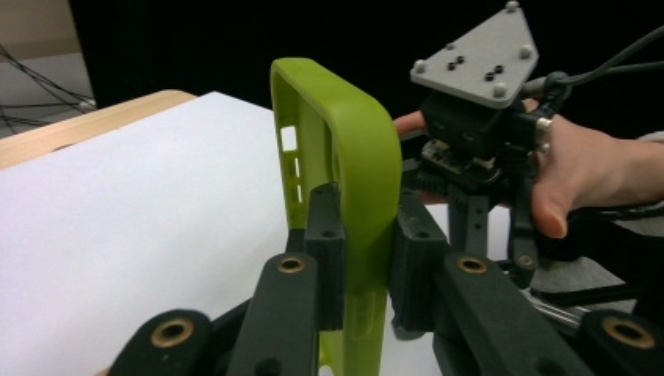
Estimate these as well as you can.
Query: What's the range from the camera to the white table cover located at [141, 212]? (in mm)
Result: 320 millimeters
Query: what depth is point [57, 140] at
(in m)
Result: 0.424 meters
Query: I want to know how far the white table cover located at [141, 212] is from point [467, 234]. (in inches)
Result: 11.4 inches
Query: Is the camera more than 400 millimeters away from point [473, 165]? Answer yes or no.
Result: No
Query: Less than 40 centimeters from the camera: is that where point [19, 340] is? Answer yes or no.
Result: Yes
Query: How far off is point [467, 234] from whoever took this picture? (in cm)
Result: 18.0 centimeters
